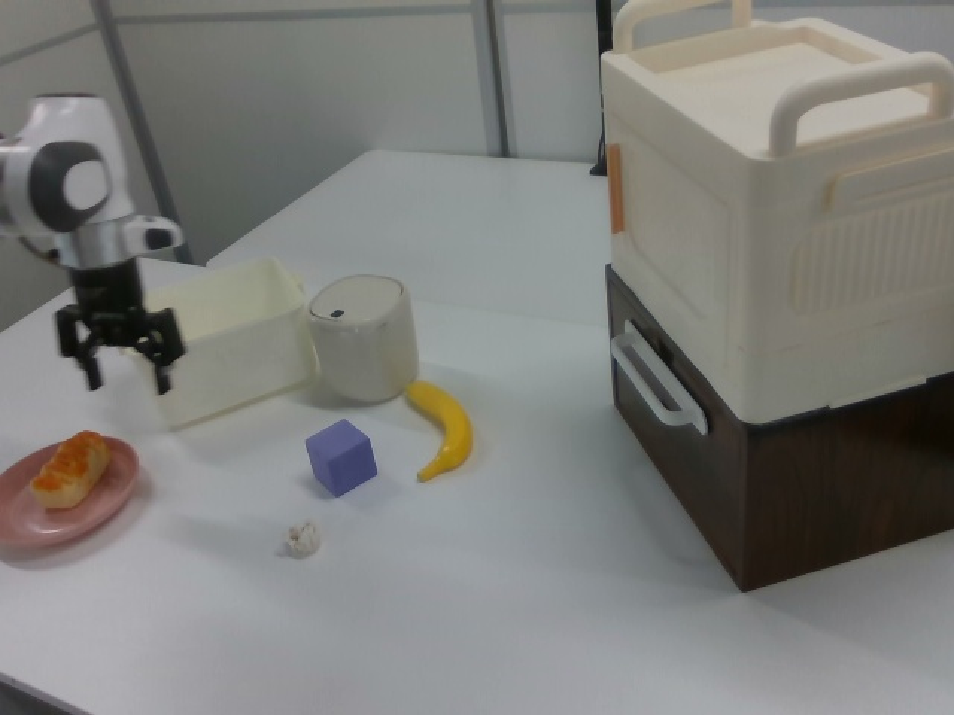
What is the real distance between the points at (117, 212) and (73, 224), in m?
0.083
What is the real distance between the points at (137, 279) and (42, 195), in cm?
18.7
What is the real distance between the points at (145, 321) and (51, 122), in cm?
24.3
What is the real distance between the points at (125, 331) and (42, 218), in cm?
19.8
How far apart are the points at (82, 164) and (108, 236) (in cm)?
10.6
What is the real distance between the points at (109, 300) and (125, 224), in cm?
8.8
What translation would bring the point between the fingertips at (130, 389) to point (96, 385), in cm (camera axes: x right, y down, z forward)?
-4.3, -0.5, 0.3
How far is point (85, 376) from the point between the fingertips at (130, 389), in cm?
5.6
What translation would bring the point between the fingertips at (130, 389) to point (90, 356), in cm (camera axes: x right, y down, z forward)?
-4.5, -4.0, -0.9
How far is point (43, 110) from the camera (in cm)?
91.8
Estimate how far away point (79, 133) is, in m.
0.927
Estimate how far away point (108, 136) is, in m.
0.965
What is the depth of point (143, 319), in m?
1.049
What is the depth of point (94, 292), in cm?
101.0
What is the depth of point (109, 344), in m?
1.066
